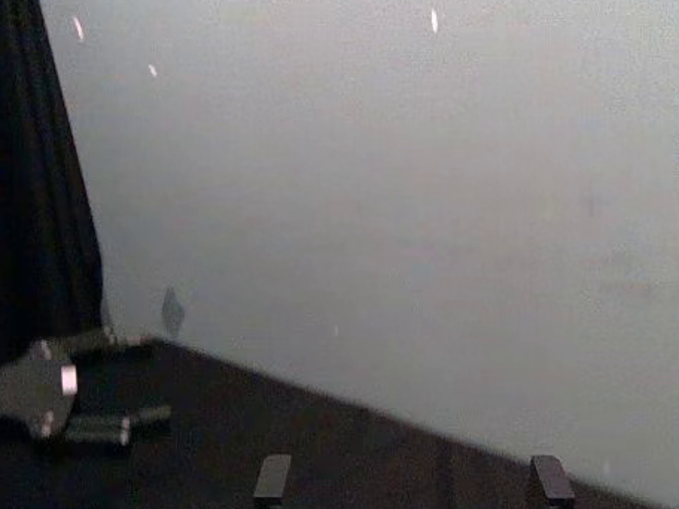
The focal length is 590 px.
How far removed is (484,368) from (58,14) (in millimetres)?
800

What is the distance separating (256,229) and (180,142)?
6.53 inches

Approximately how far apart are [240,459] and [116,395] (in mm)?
250

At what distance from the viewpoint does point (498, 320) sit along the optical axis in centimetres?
47.8

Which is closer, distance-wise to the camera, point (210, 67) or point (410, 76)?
point (410, 76)

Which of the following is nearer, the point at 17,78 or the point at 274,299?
the point at 274,299

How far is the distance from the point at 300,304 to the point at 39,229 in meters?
0.502

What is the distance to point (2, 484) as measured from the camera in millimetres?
524

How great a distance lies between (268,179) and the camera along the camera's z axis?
2.125ft

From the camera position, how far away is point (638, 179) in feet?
1.244

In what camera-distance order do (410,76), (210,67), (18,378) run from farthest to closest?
1. (210,67)
2. (410,76)
3. (18,378)

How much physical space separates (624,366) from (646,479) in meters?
0.090

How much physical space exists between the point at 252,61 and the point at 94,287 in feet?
1.787

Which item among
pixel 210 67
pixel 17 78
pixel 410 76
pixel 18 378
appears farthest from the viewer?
pixel 17 78

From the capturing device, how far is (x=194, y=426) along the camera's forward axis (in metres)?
0.601

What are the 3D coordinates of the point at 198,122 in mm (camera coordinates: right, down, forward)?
(-165, -155, 717)

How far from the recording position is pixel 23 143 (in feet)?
3.001

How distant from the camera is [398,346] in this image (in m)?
0.563

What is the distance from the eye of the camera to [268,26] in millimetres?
599

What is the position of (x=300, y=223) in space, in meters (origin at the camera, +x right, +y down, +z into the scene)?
(-0.041, -0.032, 0.627)

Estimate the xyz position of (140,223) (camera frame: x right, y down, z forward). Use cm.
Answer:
(-28.4, -4.3, 86.8)

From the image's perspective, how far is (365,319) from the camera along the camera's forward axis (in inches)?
23.11

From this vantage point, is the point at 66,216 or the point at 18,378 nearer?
the point at 18,378
